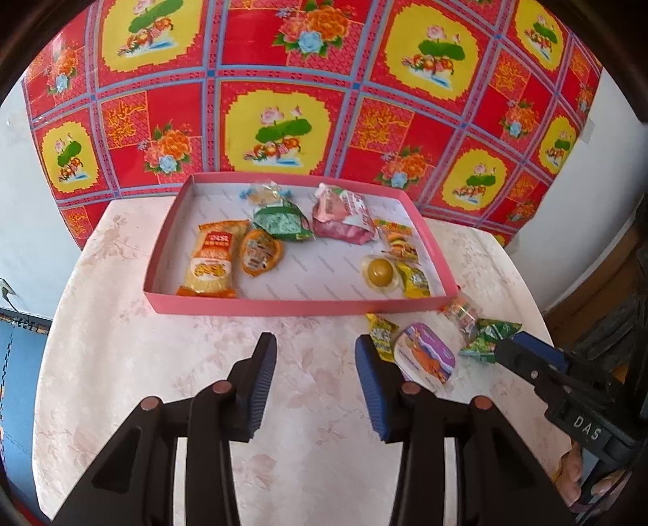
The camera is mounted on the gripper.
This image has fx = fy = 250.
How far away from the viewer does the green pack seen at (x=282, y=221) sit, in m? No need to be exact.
0.23 m.
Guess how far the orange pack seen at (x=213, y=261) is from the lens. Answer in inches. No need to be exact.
8 in.
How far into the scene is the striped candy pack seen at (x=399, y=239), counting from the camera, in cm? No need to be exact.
26 cm.
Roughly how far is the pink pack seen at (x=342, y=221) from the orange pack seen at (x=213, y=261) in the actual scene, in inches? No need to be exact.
5 in.
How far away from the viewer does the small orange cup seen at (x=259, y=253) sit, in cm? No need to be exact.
22 cm.
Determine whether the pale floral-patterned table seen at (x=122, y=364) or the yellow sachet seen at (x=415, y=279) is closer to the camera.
The pale floral-patterned table.
